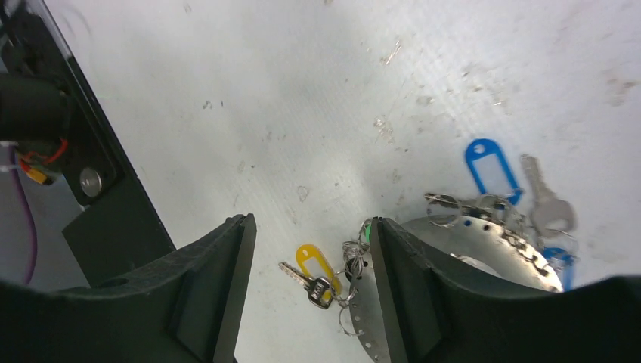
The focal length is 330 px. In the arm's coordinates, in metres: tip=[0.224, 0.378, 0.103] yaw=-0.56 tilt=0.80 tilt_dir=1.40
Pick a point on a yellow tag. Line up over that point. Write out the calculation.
Yellow tag: pixel (314, 266)
Spot straight below the gripper: (363, 186)
Error right in the picture: about -0.037 m
Error up in the picture: about -0.067 m
Picture right, in the arm's axes = (cos(yaw), sin(yaw)) = (cos(-0.56), sin(-0.56)) = (0.847, -0.531)
Picture up, in the arm's axes = (-sin(yaw), cos(yaw)) = (0.531, 0.847)
Move = error right * picture right + error up * picture up = -0.037 * (0.847, -0.531) + (-0.067) * (0.531, 0.847) = (-0.067, -0.037) m
Target = tip + move = (0.224, 0.378) + (-0.067, -0.037) = (0.157, 0.341) m
Distance to move = sqrt((-0.067)^2 + (-0.037)^2) = 0.077 m
Lined up before moving (within 0.02 m)? 0.077 >= 0.02, so no
